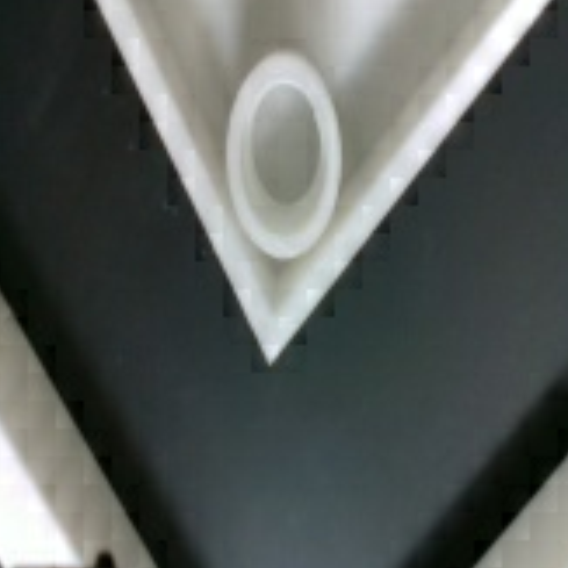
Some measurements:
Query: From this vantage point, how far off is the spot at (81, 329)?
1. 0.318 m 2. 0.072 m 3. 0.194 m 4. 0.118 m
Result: 3
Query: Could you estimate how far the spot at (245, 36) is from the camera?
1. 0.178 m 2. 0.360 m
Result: 1
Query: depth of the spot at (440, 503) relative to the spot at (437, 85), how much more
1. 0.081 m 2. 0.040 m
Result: 2
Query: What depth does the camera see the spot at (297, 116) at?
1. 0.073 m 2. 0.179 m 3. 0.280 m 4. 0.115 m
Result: 2
